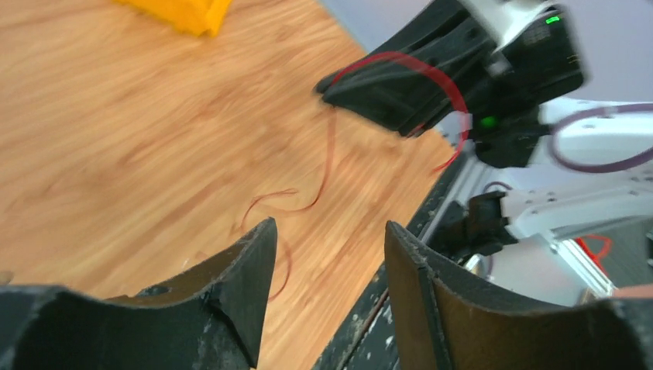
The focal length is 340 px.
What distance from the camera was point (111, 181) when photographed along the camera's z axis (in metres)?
0.41

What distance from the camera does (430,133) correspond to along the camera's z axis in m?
0.75

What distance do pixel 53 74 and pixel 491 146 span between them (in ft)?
1.77

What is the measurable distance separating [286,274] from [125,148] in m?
0.27

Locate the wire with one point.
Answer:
(328,165)

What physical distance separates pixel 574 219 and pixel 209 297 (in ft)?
1.73

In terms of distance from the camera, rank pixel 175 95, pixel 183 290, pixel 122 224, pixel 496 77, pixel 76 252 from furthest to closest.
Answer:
pixel 175 95
pixel 122 224
pixel 76 252
pixel 496 77
pixel 183 290

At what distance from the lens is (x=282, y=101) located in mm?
593

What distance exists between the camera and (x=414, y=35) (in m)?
0.24

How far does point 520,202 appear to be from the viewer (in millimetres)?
494

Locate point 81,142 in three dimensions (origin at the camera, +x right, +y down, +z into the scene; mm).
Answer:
(-304, -53, 418)

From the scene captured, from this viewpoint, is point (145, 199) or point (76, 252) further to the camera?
point (145, 199)

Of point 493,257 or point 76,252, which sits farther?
point 493,257

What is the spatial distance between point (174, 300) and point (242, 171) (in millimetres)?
450

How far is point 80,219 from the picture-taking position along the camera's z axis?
385mm

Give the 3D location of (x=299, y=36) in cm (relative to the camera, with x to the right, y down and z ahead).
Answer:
(-5.5, -30.2, 68.1)

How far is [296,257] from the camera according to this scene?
19.17 inches

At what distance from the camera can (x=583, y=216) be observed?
439 mm
